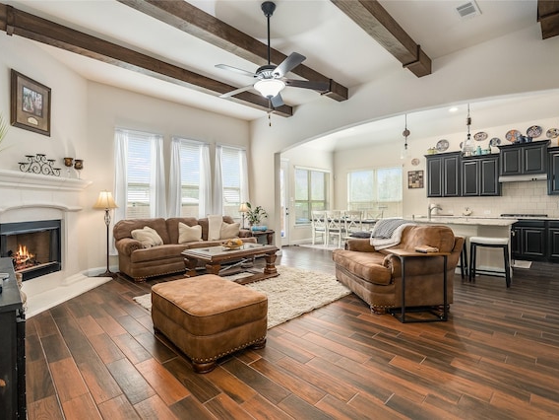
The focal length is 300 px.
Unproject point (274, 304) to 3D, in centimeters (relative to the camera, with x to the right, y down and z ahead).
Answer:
(-7, 107, 340)

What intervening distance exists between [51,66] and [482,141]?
8221 millimetres

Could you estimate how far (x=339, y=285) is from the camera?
13.6 ft

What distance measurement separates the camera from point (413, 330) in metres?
2.76

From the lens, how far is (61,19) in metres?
3.20

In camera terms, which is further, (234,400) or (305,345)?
(305,345)

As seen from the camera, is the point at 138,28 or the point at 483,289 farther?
the point at 483,289

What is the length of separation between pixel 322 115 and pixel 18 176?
4.72 m

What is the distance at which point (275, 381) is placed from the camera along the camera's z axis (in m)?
1.97

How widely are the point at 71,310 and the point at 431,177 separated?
7.58m

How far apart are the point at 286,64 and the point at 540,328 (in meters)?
3.46

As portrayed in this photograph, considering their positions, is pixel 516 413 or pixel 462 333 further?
pixel 462 333

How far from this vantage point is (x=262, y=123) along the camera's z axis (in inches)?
276

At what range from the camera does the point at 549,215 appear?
618 cm

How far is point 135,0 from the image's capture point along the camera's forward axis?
259cm

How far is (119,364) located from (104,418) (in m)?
0.58

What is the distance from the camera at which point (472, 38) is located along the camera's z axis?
3832 mm

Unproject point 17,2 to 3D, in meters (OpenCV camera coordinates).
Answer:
(-2.65, -2.09, 2.92)

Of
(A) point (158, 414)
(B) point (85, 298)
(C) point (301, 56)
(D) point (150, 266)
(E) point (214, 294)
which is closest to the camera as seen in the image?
(A) point (158, 414)

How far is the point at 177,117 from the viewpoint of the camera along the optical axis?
5933 mm

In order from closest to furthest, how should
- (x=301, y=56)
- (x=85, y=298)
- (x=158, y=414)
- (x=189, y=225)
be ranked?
(x=158, y=414) → (x=301, y=56) → (x=85, y=298) → (x=189, y=225)

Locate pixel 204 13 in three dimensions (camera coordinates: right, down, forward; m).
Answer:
(-0.79, -2.06, 3.10)

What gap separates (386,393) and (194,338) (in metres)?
1.28
